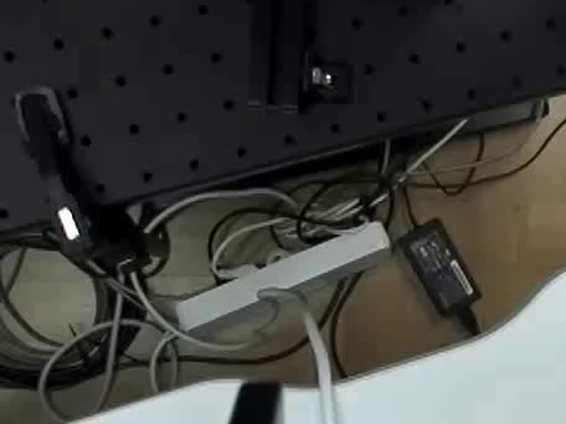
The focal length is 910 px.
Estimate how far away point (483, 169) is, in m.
1.343
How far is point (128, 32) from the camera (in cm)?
65.3
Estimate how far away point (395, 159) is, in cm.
130.9
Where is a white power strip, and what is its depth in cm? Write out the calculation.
Pixel: (315, 267)
Opposite edges: (179, 324), (388, 237)
Size in the image = √((388 - 179)² + (324 - 237)²) = 226 px
Physical size ≈ 31.5 cm
Depth = focal length × physical size / size in the image = 910 × 31.5 / 226 = 126.8 cm
